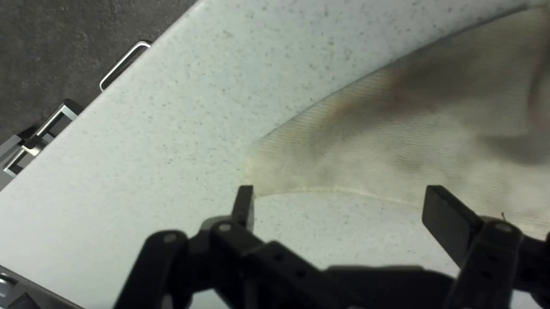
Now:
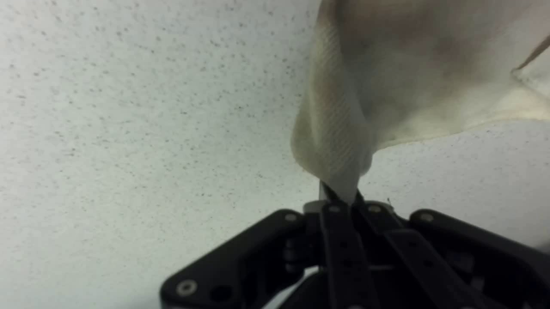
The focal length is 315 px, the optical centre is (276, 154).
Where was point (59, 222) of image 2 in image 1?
[140, 210]
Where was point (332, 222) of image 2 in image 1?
on the gripper
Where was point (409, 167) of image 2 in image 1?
hidden
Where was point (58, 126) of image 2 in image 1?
[162, 141]
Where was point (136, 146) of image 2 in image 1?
[211, 168]
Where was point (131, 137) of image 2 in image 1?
[209, 161]
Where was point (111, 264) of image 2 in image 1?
hidden
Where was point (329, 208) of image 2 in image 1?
on the gripper
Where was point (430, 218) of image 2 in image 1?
on the gripper
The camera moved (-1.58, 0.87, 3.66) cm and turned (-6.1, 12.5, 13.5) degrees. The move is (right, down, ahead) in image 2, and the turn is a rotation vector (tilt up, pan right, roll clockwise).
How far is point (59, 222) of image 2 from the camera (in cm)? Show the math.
In image 1: (140, 210)
Lens distortion: small
Corrected for the turn = (140, 210) rotated by (6.1, -12.5, -13.5) degrees = (69, 223)
Shift in x = 69 − 59 = 10 px
Pixels from centre = 69 − 276 = -207 px
Depth = (focal length × move right − pixels from centre × move ahead) / shift = (315 × (-1.58) − (-207) × 3.66) / 10 = (-497.7 − (-757.62)) / 10 = 259.92 / 10 = 26.0 cm
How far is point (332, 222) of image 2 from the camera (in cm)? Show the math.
In image 1: it moves with the camera, so can't triangulate
Depth ≈ 11.5 cm
